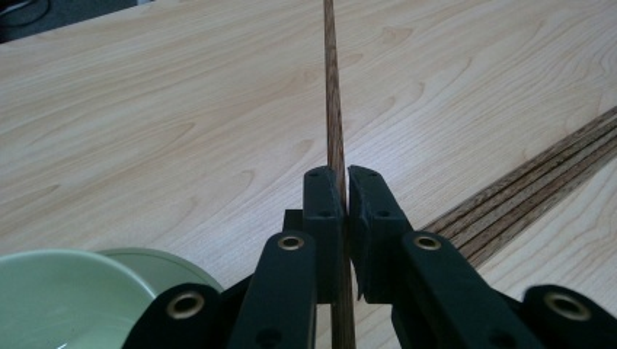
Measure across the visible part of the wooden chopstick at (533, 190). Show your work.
Actual size: about 3.3 cm
Edges: (519, 168), (546, 209)
Size in pixels = sqrt((546 - 519)^2 + (209 - 168)^2) = 49 px
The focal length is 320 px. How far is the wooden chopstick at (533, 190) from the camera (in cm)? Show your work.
Depth = focal length * actual size / size in pixels = 320 * 3.3 / 49 = 21.6 cm
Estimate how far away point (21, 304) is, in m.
0.127
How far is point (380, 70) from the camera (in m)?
0.281
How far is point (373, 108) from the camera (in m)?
0.258
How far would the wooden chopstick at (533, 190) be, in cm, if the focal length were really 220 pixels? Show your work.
Depth = focal length * actual size / size in pixels = 220 * 3.3 / 49 = 14.8 cm
